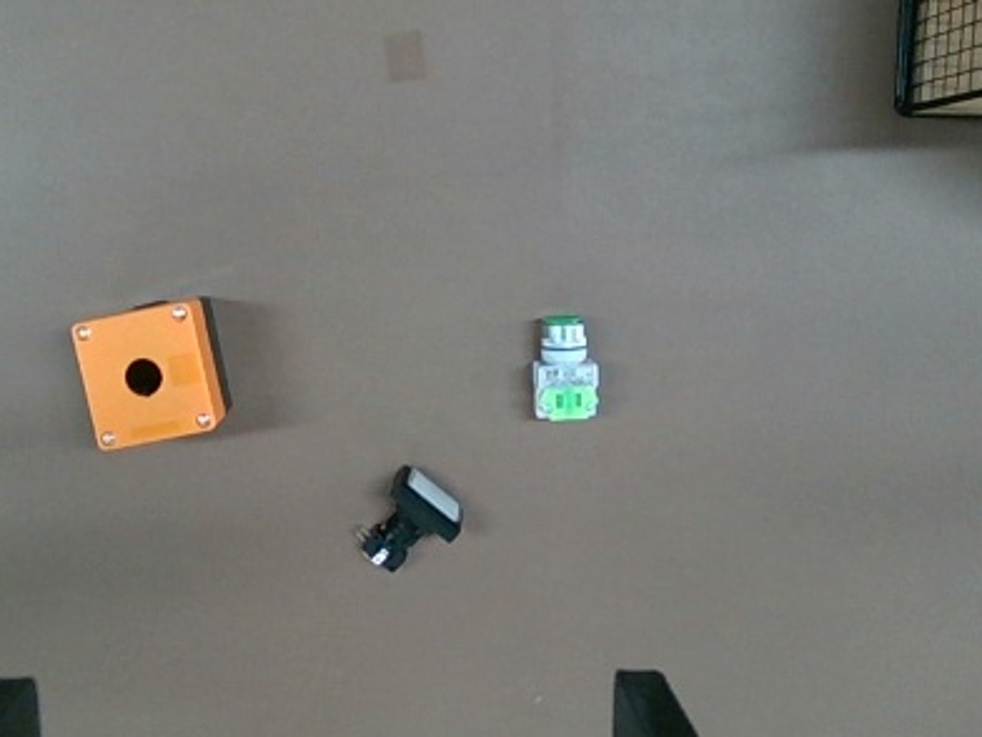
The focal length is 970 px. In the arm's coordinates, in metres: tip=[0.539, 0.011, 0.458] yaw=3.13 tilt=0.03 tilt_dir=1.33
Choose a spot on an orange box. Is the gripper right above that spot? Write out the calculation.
Orange box: at (149, 362)
Going straight down, the gripper lands at: (383, 340)
Gap right in the picture ≈ -0.136 m
Gap up in the picture ≈ -0.003 m
Picture right, in the arm's axes = (cos(yaw), sin(yaw)) = (cos(3.13), sin(3.13)) = (-1.000, 0.012)
Picture up, in the arm's axes = (-sin(yaw), cos(yaw)) = (-0.012, -1.000)
Move = gap right × picture right + gap up × picture up = -0.136 × (-1.000, 0.012) + (-0.003) × (-0.012, -1.000) = (0.136, 0.001) m
New position = tip + move = (0.539, 0.011) + (0.136, 0.001) = (0.675, 0.012) m
Distance to move = √(0.136² + 0.001²) = 0.136 m
Lined up (within 0.02 m)? 0.136 ≥ 0.02, so no
